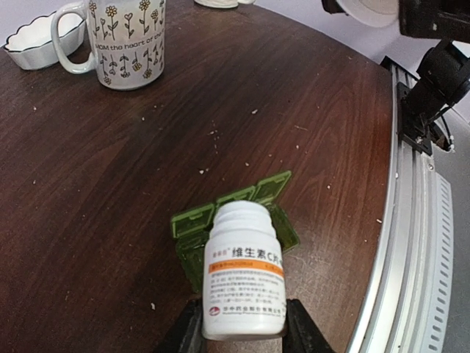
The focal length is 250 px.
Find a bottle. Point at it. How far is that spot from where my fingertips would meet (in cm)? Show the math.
Where the fingertips would meet: pixel (244, 312), depth ≈ 9.3 cm
Bottle: pixel (244, 287), depth ≈ 7.7 cm
Forward = object depth - fingertip depth = 7.7 - 9.3 = -1.6 cm
Right of the fingertips ≈ 0.0 cm
Down from the fingertips ≈ -1.9 cm
Total distance = √(forward² + right² + down²) = √((-1.6)² + 0.0² + (-1.9)²) = 2.5 cm
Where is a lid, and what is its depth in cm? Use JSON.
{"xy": [269, 187], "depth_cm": 16.6}
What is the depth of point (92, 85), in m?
0.25
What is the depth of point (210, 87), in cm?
28.6
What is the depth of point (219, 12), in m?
0.42
